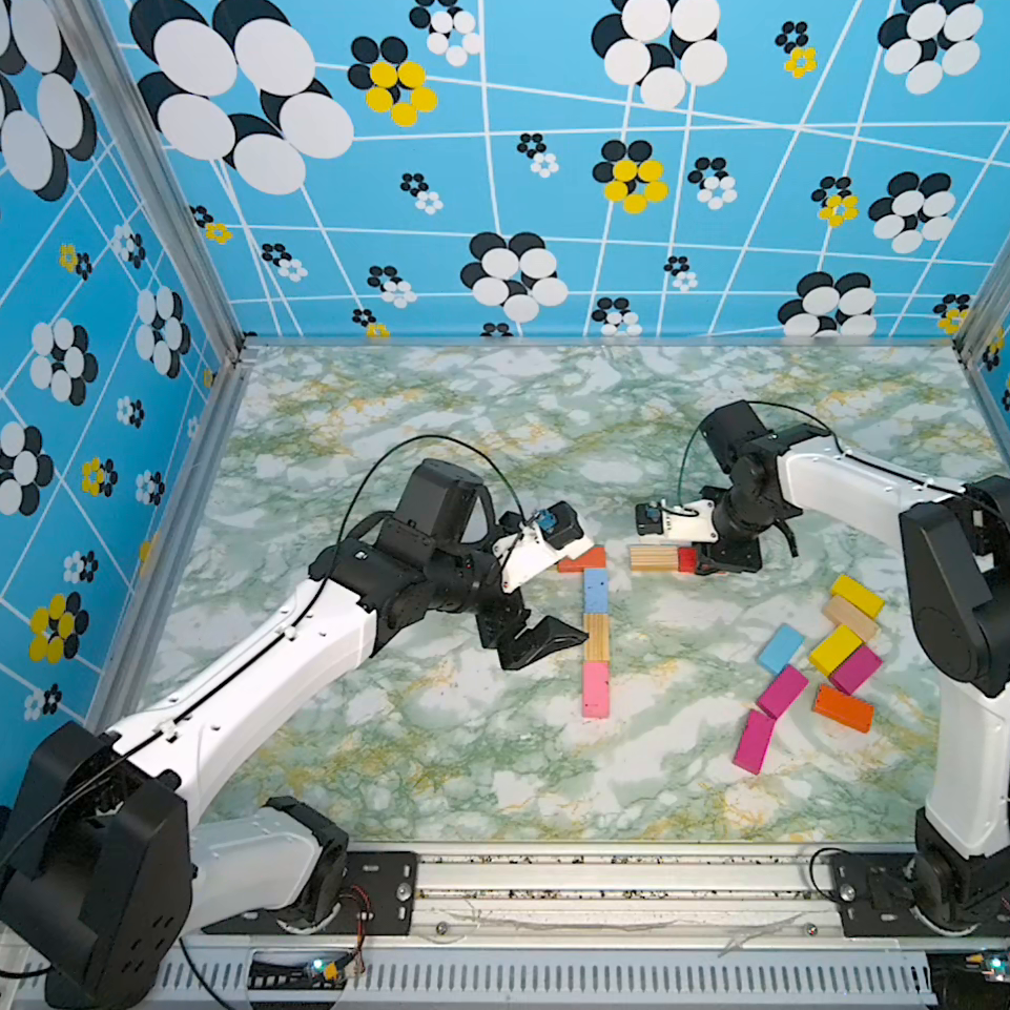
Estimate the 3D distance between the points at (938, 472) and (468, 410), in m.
0.669
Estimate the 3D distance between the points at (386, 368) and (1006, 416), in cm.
95.5
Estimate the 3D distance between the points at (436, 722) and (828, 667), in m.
0.449
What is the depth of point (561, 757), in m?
0.838
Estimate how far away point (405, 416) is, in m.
1.142
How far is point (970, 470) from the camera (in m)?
1.070
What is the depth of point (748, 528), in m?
0.849
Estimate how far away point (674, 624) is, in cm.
93.5
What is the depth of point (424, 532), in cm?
63.7
